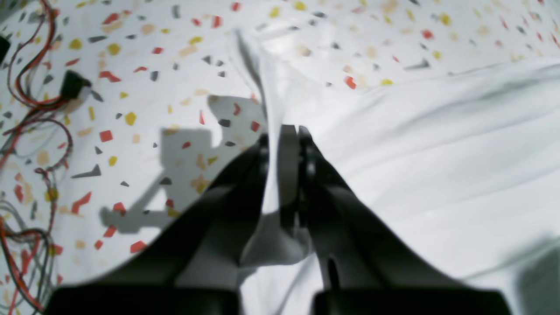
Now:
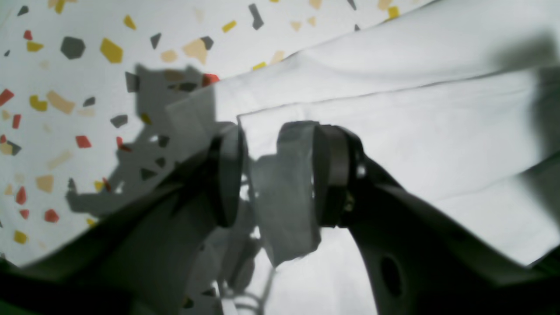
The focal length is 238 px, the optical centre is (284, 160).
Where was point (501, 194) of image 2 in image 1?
out of view
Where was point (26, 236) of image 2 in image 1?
out of view
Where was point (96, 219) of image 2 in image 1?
out of view
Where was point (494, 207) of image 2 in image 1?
out of view
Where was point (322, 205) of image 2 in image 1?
on the gripper
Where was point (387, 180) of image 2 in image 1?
on the gripper
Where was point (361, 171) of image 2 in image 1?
on the gripper
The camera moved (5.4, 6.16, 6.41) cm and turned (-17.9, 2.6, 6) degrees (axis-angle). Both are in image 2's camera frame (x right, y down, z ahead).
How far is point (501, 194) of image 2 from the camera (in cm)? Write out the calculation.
Same point in image 1: out of view, so can't triangulate
Estimated depth ≈ 16.6 cm
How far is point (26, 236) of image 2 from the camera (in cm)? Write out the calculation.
Same point in image 1: out of view, so can't triangulate
Estimated depth ≈ 15.4 cm
